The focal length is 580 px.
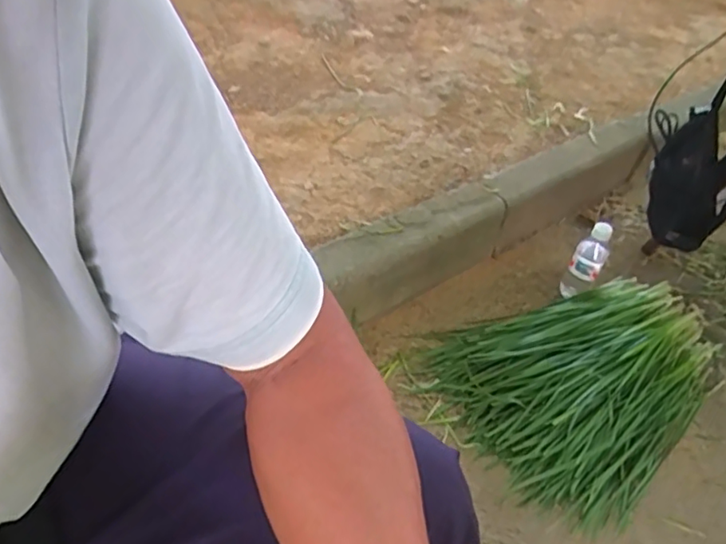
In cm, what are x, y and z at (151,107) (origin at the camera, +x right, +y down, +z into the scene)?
(-8.4, -6.6, 23.3)

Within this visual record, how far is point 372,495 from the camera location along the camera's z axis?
28.5 centimetres

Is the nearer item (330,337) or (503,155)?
(330,337)

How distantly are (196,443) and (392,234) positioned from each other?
2.172 ft

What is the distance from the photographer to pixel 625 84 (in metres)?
1.58

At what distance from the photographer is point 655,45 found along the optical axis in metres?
1.97

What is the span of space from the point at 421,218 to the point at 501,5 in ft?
4.35

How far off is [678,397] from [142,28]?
3.352 feet

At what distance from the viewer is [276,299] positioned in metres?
0.31

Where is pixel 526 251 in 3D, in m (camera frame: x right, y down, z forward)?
(0.335, -0.042, 1.195)

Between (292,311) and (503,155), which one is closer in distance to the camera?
(292,311)

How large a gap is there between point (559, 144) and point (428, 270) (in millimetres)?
507

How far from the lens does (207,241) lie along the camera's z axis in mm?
268

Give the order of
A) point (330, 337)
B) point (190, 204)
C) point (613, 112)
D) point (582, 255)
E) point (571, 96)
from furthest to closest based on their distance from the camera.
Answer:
point (571, 96) → point (613, 112) → point (582, 255) → point (330, 337) → point (190, 204)

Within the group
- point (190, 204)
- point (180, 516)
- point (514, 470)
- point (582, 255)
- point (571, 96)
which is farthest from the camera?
point (571, 96)

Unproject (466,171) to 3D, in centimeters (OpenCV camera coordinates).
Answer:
(21.3, -20.7, 120.7)

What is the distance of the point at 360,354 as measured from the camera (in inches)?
13.35

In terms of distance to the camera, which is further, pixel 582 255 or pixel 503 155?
pixel 503 155

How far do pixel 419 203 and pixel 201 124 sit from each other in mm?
881

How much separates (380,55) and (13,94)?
1.49 m

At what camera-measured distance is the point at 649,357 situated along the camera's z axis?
0.97 metres

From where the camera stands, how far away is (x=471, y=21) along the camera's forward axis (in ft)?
6.02

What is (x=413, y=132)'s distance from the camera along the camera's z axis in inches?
51.41
